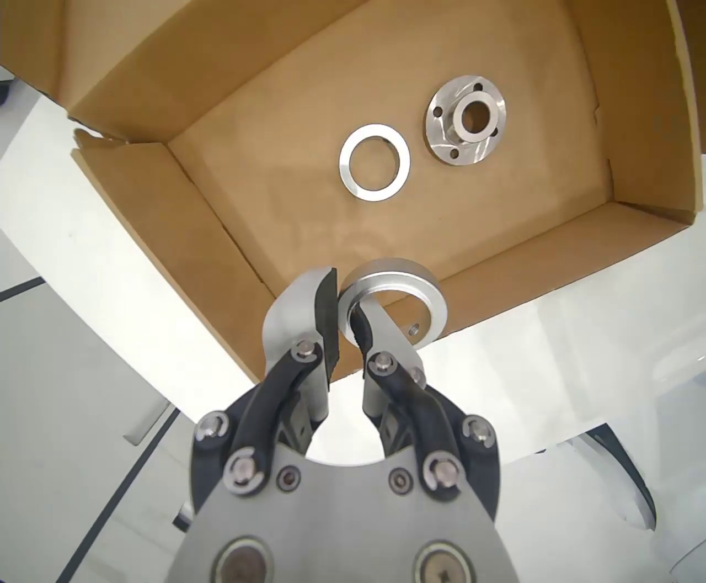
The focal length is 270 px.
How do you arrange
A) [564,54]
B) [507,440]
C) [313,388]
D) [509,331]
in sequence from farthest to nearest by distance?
[507,440] → [509,331] → [564,54] → [313,388]

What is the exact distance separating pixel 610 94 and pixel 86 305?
47.6 centimetres

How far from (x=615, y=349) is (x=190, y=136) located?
0.439m

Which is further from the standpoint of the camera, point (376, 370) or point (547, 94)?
point (547, 94)

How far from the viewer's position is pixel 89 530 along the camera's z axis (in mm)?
347

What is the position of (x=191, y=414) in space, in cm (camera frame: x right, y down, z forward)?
(-18.4, 14.3, 30.9)

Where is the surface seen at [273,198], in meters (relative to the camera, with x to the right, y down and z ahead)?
(-0.056, -0.077, 0.209)

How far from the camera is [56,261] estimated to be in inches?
9.23

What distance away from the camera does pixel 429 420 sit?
0.071m

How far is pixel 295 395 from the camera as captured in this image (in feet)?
0.256

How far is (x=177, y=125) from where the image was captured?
18.3 cm

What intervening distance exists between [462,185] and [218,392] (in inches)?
12.44

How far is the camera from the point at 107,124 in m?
0.154

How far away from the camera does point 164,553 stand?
1.388 feet

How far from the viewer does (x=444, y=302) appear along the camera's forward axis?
0.121 meters

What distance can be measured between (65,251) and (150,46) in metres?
0.211

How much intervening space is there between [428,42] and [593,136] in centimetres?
14.0

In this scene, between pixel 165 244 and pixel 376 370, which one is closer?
pixel 376 370

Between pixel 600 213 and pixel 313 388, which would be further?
pixel 600 213

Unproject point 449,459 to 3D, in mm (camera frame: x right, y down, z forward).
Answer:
(25, 39, 61)

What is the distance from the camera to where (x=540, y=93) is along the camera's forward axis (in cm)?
17.2

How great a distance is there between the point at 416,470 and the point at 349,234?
182 mm

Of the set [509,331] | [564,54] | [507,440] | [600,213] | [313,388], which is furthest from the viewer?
[507,440]
